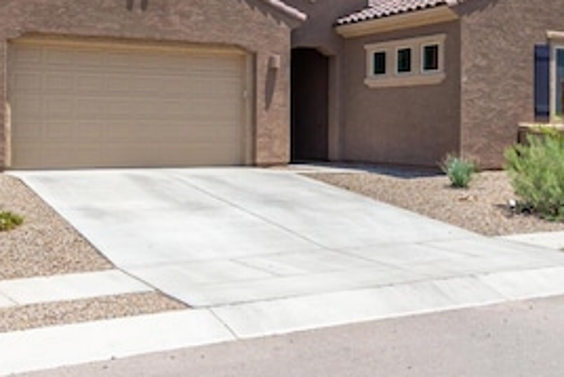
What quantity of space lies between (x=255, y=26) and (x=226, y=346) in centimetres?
1261

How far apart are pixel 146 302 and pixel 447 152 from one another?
38.5ft

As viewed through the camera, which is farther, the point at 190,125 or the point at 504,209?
the point at 190,125

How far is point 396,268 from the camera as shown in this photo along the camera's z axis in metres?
10.1

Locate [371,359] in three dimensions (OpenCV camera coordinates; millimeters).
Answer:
(675, 1282, 6882)

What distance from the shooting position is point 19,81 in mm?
17037

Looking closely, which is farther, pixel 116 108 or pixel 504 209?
pixel 116 108

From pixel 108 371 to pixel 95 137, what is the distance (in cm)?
1176

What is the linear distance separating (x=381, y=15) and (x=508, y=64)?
3086 mm

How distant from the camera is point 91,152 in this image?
58.3 feet

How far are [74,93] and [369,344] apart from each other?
11.7 meters

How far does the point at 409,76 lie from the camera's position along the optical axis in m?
20.0

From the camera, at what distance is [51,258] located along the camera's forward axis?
1026 centimetres

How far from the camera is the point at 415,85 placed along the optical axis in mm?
19860

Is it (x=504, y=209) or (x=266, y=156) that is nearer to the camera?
(x=504, y=209)

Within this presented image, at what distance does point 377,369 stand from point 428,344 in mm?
903

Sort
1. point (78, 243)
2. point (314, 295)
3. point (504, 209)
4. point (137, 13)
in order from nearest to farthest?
point (314, 295) < point (78, 243) < point (504, 209) < point (137, 13)

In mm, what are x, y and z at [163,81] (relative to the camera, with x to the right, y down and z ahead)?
(-2446, -2213, 18364)

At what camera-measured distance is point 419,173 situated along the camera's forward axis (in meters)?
19.1

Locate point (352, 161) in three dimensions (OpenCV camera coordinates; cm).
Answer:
(172, -68, 2199)

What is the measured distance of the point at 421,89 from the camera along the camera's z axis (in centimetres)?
1971

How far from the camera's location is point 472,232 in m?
13.0

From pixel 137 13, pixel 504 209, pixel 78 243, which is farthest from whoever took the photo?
pixel 137 13
